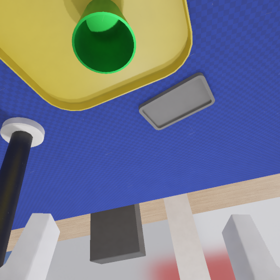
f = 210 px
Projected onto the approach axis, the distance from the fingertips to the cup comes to 12.1 inches.
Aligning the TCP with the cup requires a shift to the left.
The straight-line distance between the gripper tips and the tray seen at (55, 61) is 13.6 inches.
